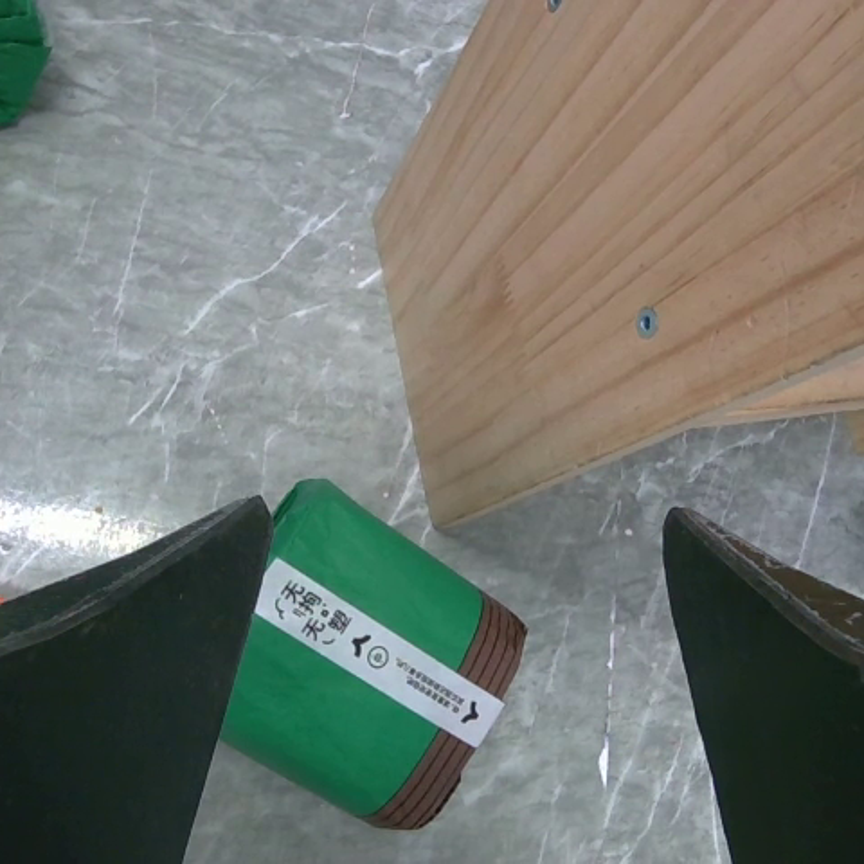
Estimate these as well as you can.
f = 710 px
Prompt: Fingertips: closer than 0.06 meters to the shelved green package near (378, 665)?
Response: No

